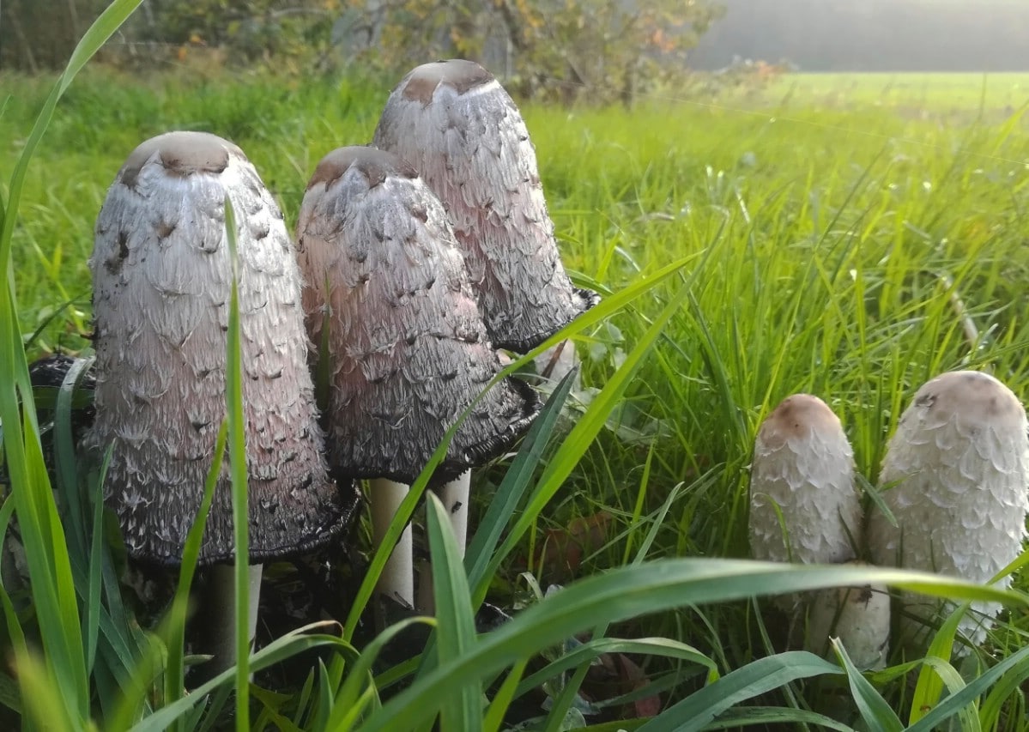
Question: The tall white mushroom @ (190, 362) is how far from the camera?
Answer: 12.9 inches

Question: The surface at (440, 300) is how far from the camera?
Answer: 14.1 inches

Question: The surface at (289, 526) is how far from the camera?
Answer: 13.4 inches

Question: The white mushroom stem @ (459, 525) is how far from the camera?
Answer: 17.0 inches

